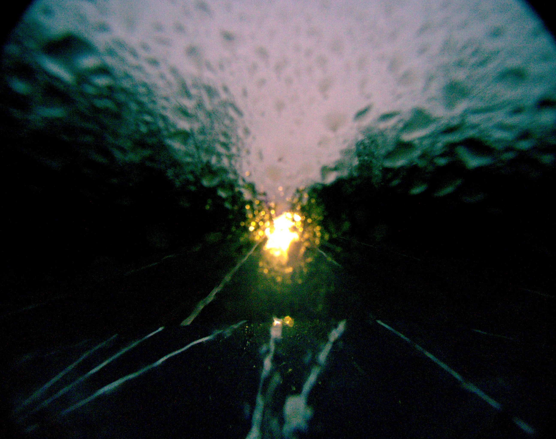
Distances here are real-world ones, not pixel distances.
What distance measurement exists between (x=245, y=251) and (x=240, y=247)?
2.14 metres

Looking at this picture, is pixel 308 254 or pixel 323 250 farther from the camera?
pixel 323 250

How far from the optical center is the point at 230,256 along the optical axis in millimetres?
9886

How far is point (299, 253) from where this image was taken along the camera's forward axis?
940 cm

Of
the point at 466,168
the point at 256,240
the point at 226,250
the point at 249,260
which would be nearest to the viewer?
the point at 249,260

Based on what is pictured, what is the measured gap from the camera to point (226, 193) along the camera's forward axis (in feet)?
97.6

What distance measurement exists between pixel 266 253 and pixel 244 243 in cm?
557

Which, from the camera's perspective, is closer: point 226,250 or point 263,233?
point 226,250

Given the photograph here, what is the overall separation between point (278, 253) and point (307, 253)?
1424 millimetres

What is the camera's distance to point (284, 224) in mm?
33399

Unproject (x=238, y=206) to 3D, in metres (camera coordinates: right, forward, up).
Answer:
(-8.58, 40.89, 3.08)

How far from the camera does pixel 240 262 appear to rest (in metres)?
7.75

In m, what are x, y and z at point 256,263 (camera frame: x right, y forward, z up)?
(-0.87, 7.62, -1.62)

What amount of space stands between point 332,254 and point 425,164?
3965 cm

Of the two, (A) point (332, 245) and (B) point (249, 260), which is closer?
(B) point (249, 260)

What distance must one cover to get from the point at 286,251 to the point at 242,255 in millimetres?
2237

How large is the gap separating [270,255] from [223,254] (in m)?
3.11

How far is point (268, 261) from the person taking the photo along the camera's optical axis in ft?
25.7

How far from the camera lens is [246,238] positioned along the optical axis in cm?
1969

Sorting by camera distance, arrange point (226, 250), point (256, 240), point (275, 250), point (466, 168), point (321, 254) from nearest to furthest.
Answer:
point (321, 254), point (275, 250), point (226, 250), point (256, 240), point (466, 168)

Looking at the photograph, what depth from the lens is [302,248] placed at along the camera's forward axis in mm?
10808

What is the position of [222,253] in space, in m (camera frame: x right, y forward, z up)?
(-3.21, 11.15, -1.79)

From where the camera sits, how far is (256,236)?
20760mm
